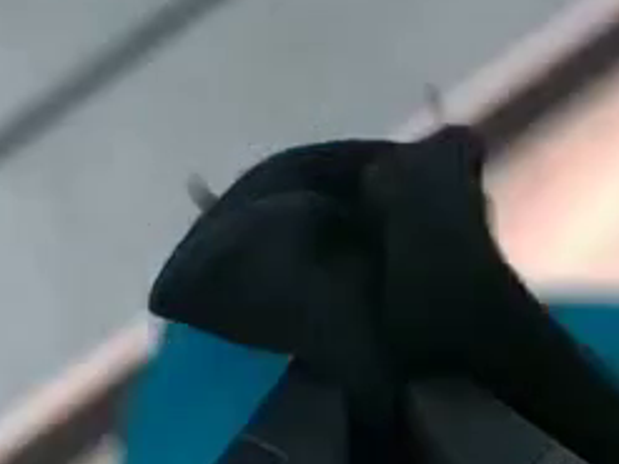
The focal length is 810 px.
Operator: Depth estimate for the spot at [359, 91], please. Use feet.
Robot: 5.3
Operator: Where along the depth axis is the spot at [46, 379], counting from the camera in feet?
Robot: 5.1
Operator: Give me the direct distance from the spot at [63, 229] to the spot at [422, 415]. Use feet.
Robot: 5.7
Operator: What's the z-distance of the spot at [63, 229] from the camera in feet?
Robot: 5.7
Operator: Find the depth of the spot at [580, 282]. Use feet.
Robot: 1.1
